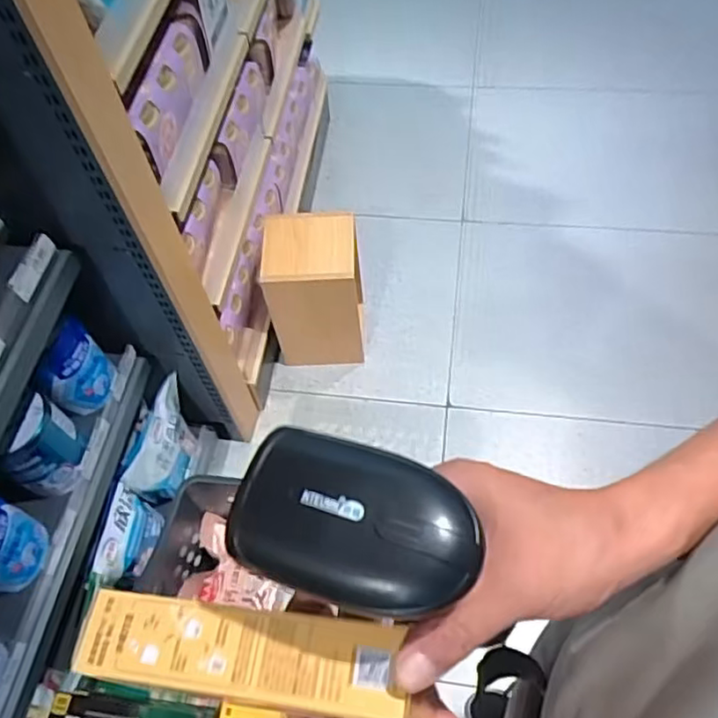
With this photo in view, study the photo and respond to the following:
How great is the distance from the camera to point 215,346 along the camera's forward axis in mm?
1210

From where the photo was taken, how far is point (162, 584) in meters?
0.989

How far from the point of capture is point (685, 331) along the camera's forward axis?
165.3 centimetres

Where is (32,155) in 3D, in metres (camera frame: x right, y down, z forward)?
(-0.393, -0.246, 0.782)

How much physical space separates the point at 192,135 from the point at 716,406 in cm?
132.9

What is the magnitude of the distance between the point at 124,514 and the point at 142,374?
0.805ft

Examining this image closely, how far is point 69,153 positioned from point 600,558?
746 mm

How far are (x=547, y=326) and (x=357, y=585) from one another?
1.509 m

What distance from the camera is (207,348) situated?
3.918ft

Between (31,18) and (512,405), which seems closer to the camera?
(31,18)

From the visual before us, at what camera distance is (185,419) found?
132.8cm

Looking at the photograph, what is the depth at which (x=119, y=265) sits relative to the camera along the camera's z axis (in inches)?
37.36

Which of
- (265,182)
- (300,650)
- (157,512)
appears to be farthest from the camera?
(265,182)

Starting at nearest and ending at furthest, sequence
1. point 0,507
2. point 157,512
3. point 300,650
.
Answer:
point 300,650 < point 0,507 < point 157,512

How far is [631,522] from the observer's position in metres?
0.286

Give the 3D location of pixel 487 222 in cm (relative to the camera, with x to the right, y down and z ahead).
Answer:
(35.0, -37.4, 177.1)

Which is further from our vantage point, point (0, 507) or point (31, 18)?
point (0, 507)

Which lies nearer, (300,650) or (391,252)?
(300,650)

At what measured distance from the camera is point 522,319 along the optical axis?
1.675 m

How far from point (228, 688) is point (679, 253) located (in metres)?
1.741

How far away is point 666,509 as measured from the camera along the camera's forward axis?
11.61 inches

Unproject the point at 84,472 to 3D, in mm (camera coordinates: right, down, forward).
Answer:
(-431, 179, 1020)

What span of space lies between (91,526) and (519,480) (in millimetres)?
921
